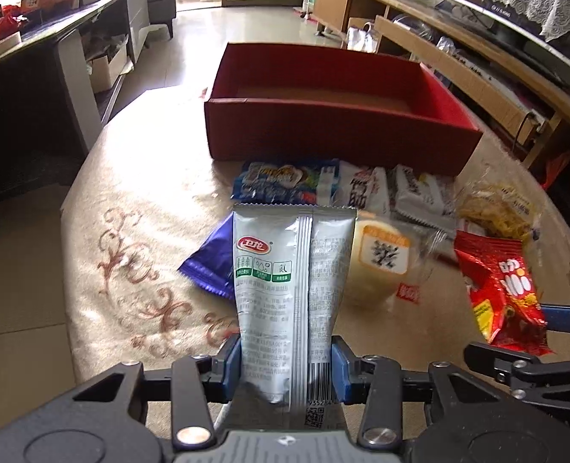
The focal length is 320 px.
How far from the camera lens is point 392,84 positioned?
1.352 feet

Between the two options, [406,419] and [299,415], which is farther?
[406,419]

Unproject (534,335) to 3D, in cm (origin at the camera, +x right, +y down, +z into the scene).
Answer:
(15.8, 6.0, 14.5)

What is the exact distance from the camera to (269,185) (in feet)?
0.86

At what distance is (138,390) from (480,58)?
0.96 meters

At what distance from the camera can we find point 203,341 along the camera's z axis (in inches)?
7.70

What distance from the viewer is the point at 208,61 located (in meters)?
1.18

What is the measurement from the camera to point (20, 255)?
1.604 feet

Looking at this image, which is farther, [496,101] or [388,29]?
[388,29]

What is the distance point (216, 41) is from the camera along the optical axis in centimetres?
138.2

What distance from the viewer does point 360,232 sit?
0.21 meters

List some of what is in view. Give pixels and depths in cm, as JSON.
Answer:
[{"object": "tablecloth", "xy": [143, 210], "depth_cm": 26.0}, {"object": "silver sachet", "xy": [291, 279], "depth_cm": 15.2}]

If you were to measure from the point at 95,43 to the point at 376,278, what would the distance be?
103.1 centimetres

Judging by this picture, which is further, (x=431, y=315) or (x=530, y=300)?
(x=431, y=315)

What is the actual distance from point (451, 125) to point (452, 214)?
95 millimetres

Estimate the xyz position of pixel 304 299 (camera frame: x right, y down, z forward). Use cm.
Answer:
(0.9, 3.2, 14.5)

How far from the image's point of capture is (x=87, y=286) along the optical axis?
0.691ft

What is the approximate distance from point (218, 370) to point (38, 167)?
58.9cm
